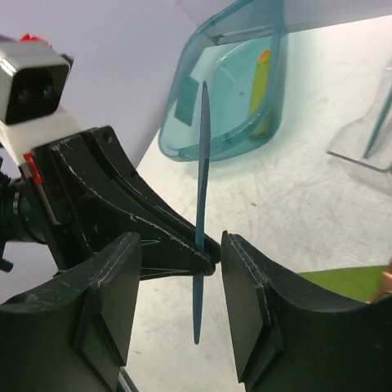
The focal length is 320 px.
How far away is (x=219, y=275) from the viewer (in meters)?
0.498

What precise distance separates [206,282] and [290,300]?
17.79 inches

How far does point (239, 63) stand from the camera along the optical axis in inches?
28.02

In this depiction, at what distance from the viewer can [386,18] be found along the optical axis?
50.2 cm

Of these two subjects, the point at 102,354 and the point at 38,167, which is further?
the point at 38,167

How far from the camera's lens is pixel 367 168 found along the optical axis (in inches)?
16.30

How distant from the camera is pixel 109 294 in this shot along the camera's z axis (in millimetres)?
88

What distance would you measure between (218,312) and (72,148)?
35.6 cm

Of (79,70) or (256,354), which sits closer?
(256,354)

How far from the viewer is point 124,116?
792 millimetres

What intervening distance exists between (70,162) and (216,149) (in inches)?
13.85

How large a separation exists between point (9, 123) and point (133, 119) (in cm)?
63.8

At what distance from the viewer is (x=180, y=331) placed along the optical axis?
49.8cm

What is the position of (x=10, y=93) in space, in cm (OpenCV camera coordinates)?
(-10.5, -5.8, 17.5)

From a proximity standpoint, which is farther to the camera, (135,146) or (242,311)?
(135,146)

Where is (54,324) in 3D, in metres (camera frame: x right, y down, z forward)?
(-0.023, 0.021, 0.051)

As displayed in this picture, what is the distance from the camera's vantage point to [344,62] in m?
0.518
